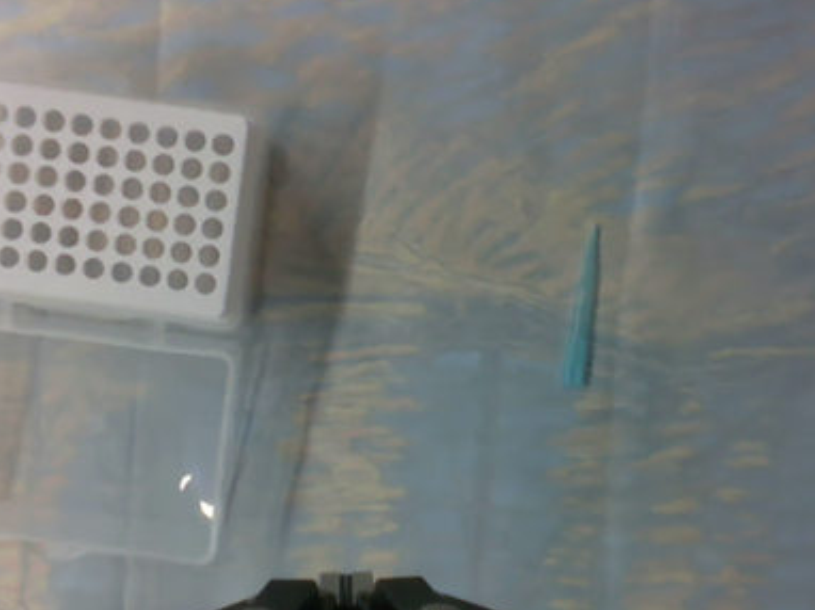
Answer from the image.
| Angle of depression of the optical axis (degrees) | 87° |
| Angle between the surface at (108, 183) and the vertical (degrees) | 88° |
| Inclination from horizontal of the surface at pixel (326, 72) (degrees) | 0° |
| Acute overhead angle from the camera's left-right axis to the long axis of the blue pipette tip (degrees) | 83° |
